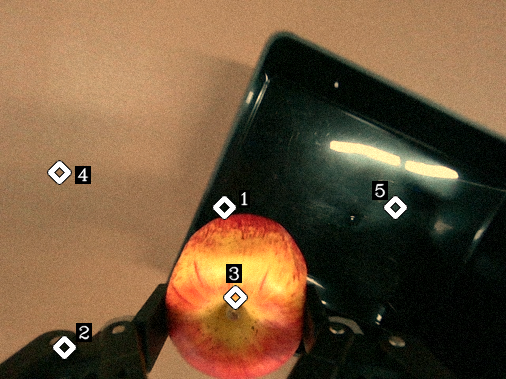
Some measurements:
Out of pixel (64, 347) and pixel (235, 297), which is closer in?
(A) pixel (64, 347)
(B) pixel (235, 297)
A
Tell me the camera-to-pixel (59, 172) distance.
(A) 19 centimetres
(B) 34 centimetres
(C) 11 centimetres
B
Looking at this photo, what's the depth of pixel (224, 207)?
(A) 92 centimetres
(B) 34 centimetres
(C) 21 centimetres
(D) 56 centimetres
B
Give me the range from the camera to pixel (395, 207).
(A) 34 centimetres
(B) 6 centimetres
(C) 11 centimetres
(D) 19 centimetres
A
